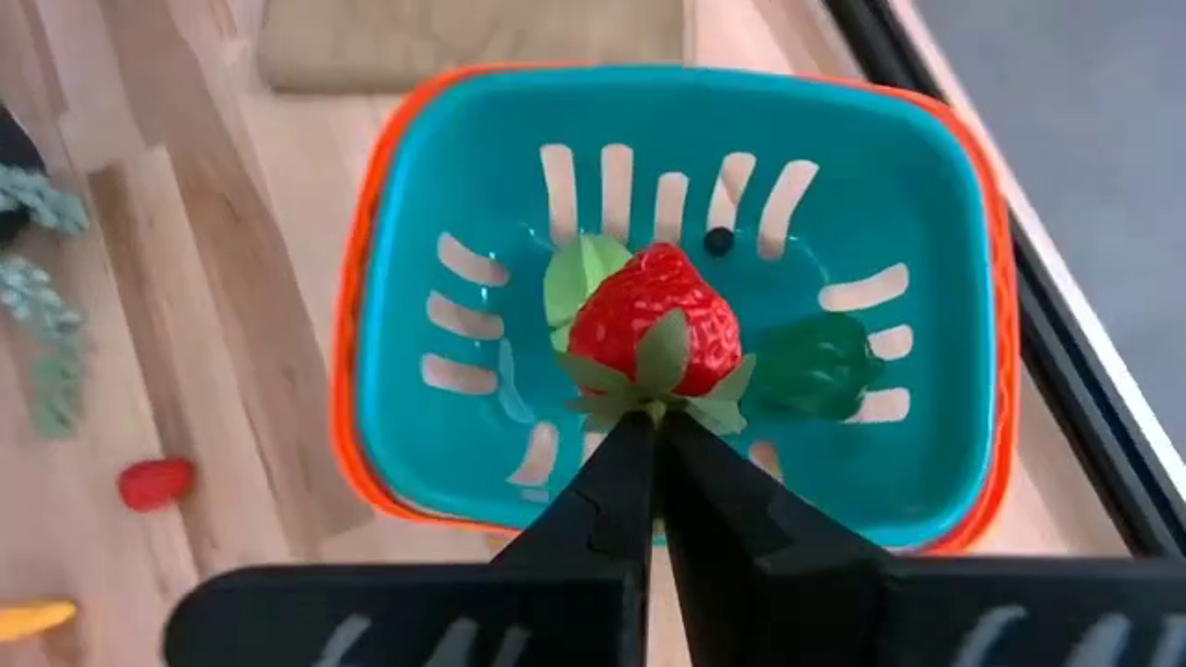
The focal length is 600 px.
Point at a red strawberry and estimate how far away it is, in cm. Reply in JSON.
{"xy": [154, 480], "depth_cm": 27.1}
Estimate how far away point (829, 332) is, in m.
0.255
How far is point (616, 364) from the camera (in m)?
0.111
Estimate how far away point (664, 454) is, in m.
0.092
